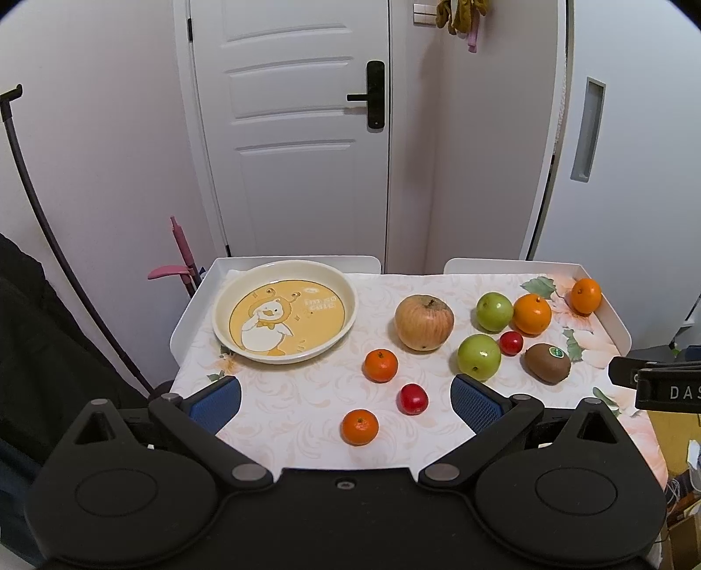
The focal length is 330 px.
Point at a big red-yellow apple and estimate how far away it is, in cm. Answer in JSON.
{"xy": [423, 322], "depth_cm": 36.7}
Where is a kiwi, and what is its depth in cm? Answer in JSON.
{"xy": [547, 363], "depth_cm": 34.0}
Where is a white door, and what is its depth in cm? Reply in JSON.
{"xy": [298, 132], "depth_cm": 114.7}
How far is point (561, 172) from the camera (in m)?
0.45
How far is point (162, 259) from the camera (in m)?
1.05
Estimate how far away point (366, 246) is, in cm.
148.5
